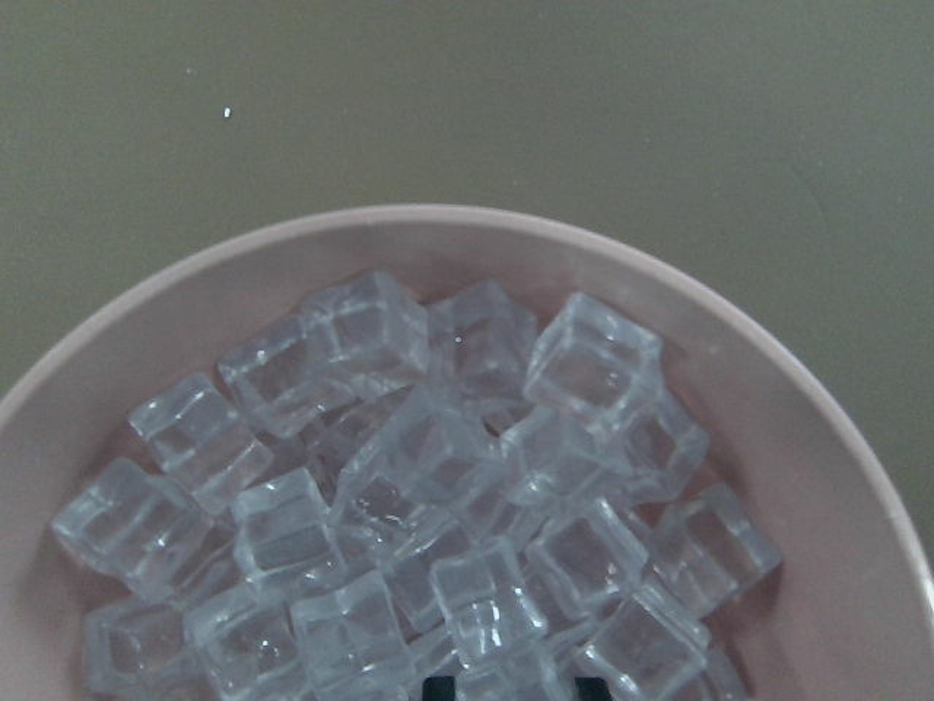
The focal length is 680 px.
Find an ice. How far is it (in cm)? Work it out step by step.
Location: (199, 438)
Edge pixels: (159, 395), (242, 487)
Size in the image = √((242 - 159)² + (487 - 395)²) = 124 px
Real size ≈ 2.9 cm
Depth = focal length · real size / size in the image = 680 · 2.9 / 124 = 15.9 cm
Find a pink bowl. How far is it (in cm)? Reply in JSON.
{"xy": [838, 627], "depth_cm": 15.1}
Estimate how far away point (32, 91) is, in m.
0.226
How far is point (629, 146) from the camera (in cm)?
23.1
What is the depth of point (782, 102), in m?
0.234
